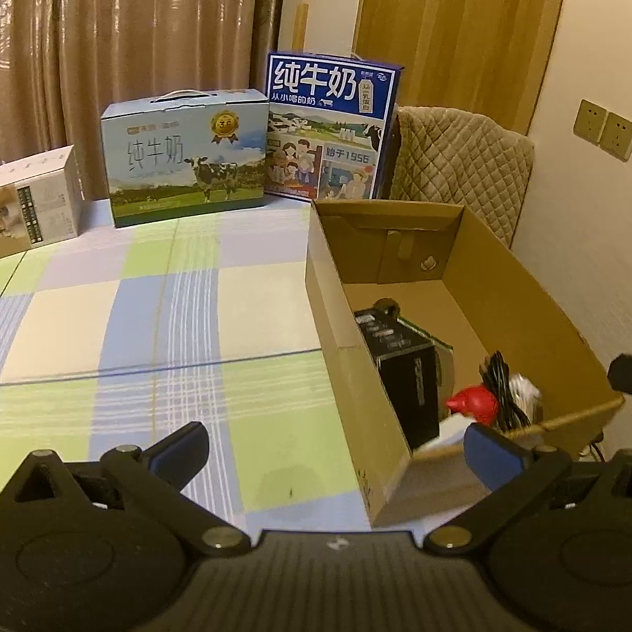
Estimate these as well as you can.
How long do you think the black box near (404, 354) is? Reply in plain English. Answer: I make the black box near (404, 354) about 107 millimetres.
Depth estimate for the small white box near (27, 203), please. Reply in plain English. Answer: Looks like 458 millimetres.
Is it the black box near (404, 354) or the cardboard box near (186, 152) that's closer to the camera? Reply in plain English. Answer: That's the black box.
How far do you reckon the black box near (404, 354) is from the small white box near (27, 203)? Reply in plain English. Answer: ~624 millimetres
